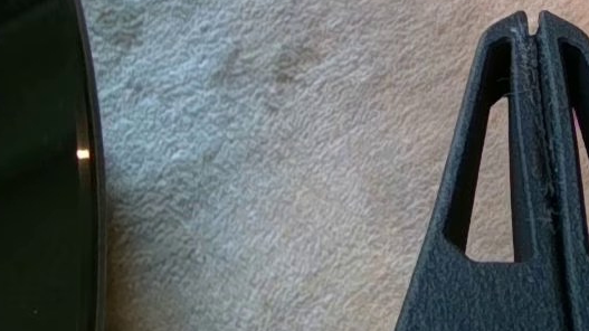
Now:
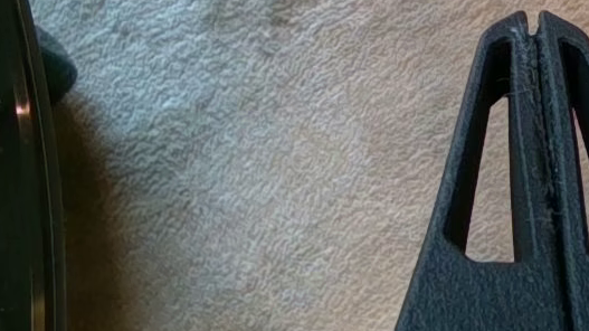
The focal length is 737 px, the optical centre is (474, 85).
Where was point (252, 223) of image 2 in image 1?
[253, 271]
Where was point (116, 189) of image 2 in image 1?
[123, 238]
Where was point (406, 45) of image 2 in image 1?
[404, 100]
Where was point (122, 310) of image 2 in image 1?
out of view
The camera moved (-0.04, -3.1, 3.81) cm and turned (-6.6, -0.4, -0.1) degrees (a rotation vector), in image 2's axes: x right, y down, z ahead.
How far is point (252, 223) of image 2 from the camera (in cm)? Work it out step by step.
In image 1: (253, 271)
Lens distortion: small
Corrected for the turn = (253, 271) rotated by (6.6, 0.4, 0.1) degrees = (263, 182)
Disparity in y = 182 - 223 = -41 px
Pixels from centre = 182 - 85 = 97 px
Depth = (focal length * move down - pixels from centre * move ahead) / disparity = (737 * (-3.1) - 97 * 3.81) / (-41) = (-2284.7 - 369.57) / (-41) = -2654.27 / (-41) = 64.7 cm
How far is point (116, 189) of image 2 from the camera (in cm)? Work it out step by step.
In image 1: (123, 238)
Lens distortion: small
Corrected for the turn = (123, 238) rotated by (6.6, 0.4, 0.1) degrees = (135, 150)
Disparity in y = 150 - 189 = -39 px
Pixels from centre = 150 - 85 = 65 px
Depth = (focal length * move down - pixels from centre * move ahead) / disparity = (737 * (-3.1) - 65 * 3.81) / (-39) = (-2284.7 - 247.65) / (-39) = -2532.35 / (-39) = 64.9 cm
